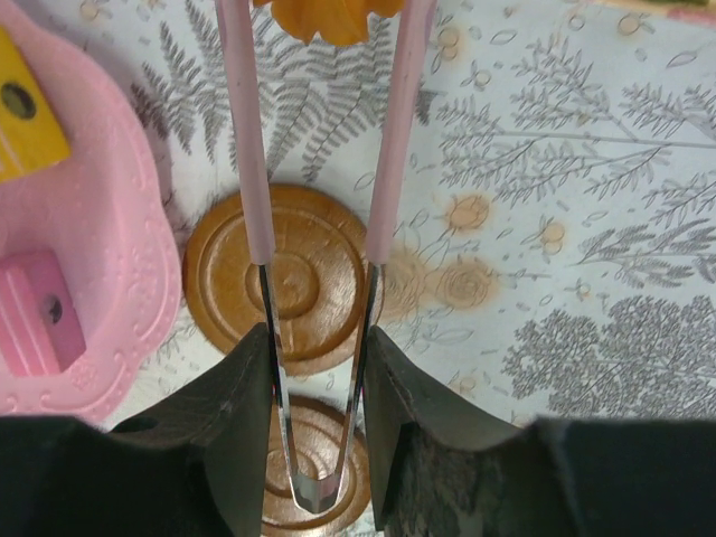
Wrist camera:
The image puts the spot at (506, 113) at a depth of 23.6 centimeters.
The spot at (424, 118) sits 23.7 centimeters from the camera.
The estimated depth of the spot at (92, 109) from the camera is 22.6 centimeters.
The spot at (666, 199) has a depth from the camera of 24.8 centimeters.
